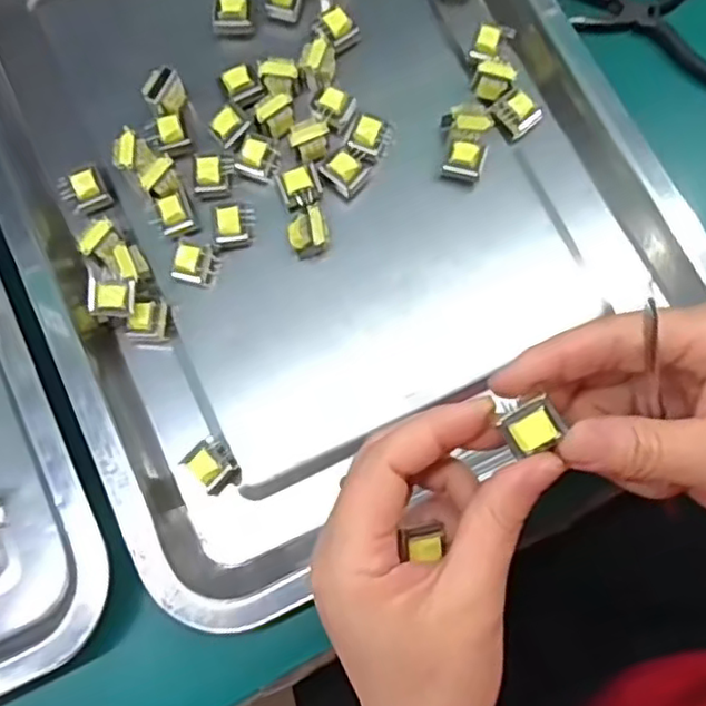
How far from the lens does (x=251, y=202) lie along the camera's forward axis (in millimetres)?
358

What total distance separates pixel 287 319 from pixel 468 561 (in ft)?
0.51

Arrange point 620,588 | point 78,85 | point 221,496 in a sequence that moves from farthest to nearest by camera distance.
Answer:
point 620,588
point 78,85
point 221,496

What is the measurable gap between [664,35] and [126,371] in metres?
0.32

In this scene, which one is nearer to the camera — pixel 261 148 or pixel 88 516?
pixel 88 516

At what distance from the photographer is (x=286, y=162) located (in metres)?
0.36

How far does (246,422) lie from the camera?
0.34 meters

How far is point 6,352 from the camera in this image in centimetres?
32.5

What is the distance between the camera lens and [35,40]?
0.38 m

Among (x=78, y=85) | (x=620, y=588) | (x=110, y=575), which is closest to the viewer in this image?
(x=110, y=575)

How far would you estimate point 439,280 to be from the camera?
0.35 meters

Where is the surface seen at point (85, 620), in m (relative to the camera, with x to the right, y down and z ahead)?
(-0.110, 0.110, 0.295)

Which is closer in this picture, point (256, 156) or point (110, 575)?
point (110, 575)

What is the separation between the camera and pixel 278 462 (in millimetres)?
334

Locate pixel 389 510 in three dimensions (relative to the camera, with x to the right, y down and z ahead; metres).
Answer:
(0.012, 0.052, 0.236)

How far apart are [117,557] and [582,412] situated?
19.9 cm

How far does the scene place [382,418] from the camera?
34.4 centimetres

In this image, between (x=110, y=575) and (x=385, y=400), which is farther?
(x=385, y=400)

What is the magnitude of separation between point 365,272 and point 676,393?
0.15 metres

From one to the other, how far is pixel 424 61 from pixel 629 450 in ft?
0.77

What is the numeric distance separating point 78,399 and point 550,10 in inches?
11.68

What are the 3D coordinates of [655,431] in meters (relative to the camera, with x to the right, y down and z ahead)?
(0.101, 0.026, 0.240)

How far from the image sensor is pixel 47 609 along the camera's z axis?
312mm
